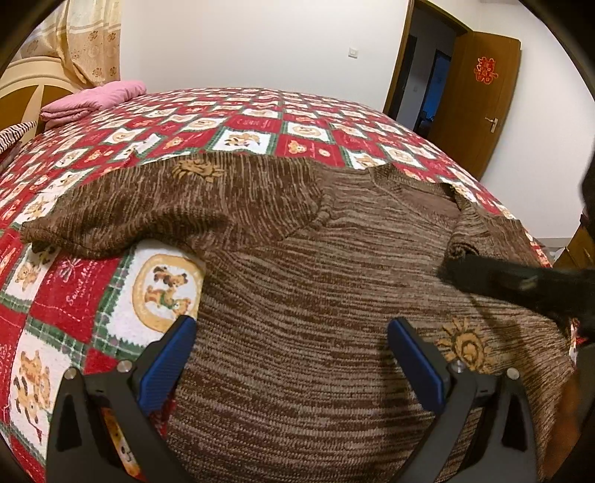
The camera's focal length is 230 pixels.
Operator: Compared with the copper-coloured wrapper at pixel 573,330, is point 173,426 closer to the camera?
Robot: I don't see a copper-coloured wrapper.
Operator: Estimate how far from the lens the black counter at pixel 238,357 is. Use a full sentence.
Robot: I can't tell, because I don't see any black counter.
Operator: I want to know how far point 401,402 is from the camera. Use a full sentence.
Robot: The scene depth at point 401,402 is 8.2cm.
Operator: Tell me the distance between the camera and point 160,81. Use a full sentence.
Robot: The camera is separated from point 160,81 by 128.0cm.
